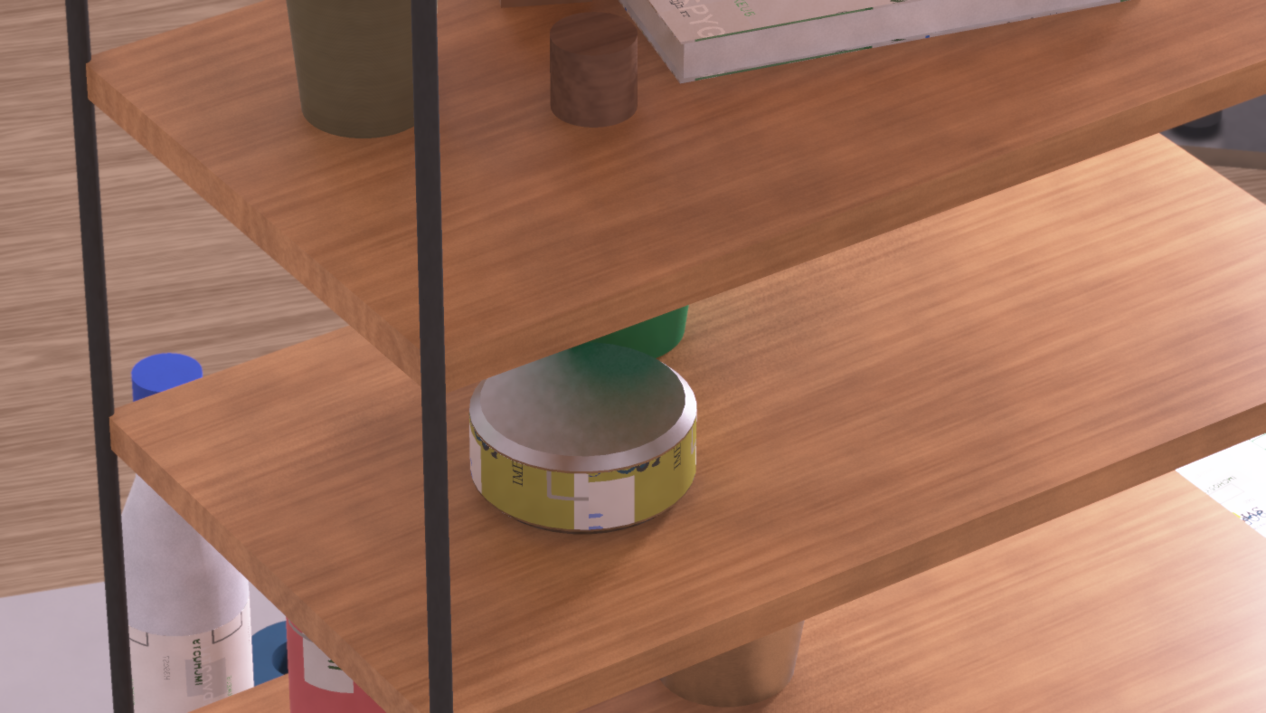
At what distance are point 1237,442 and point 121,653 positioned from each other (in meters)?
0.45

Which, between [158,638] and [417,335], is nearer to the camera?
[417,335]

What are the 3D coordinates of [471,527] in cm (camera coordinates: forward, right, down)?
(193.9, -6.0, 6.3)

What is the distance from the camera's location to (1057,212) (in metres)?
2.13

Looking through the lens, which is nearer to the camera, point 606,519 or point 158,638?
point 606,519

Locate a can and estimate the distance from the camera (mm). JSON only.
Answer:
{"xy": [584, 440], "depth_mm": 1925}

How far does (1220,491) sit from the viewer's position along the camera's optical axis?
2487mm

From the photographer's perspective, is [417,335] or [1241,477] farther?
[1241,477]

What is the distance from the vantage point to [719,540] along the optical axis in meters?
1.93

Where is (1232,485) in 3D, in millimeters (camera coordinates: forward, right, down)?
(2492, 286, 62)

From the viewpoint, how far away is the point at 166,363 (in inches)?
87.03

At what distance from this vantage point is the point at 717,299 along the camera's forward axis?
2.07m

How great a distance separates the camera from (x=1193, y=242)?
2.11 metres

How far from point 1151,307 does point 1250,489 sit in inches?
17.33

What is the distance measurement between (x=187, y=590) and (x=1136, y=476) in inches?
18.00

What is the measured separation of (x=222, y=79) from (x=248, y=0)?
260.4 cm

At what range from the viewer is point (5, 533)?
12.561 ft

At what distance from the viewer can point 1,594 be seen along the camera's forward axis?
3765mm
